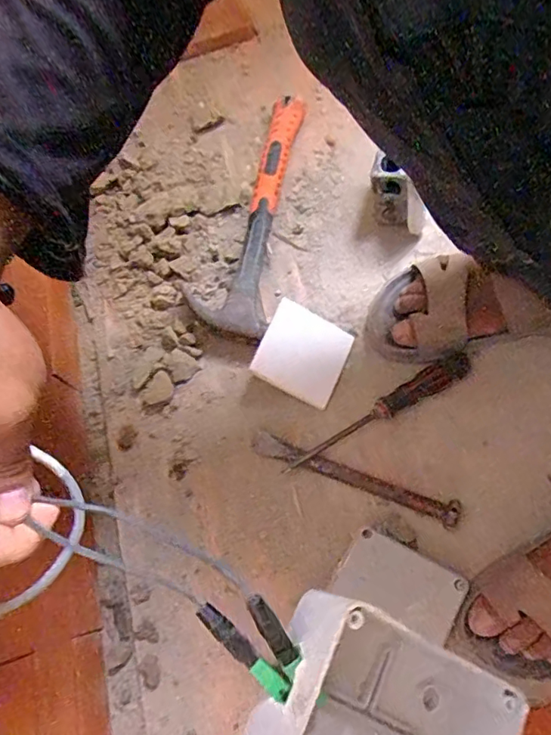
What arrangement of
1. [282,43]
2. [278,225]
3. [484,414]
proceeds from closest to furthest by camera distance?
[484,414]
[278,225]
[282,43]

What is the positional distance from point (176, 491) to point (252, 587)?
0.376 ft

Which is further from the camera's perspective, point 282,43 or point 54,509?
point 282,43

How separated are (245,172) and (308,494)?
389 millimetres

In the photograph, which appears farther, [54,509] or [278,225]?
[278,225]

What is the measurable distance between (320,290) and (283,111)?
222mm

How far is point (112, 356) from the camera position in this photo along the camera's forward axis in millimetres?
549

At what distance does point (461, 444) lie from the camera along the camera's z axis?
1.630 feet

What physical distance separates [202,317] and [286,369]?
108 mm

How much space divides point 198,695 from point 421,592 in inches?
8.52

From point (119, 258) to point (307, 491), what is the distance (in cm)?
32.2

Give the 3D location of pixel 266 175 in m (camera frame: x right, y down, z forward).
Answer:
(-0.009, -0.211, 0.590)

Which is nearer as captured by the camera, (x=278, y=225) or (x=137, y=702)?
(x=137, y=702)

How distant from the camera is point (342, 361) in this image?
0.527m

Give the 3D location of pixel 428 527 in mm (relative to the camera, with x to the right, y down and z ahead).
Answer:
(143, 149, 466)

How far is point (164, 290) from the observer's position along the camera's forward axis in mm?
560

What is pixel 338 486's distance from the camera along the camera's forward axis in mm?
481

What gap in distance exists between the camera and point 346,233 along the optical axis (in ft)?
1.943

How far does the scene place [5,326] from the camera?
8.44 inches

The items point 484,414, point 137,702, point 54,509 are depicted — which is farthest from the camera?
point 484,414

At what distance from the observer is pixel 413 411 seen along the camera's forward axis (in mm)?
502

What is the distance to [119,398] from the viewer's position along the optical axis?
1.753ft

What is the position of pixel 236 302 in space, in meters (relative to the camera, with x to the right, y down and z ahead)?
(-0.040, -0.065, 0.534)
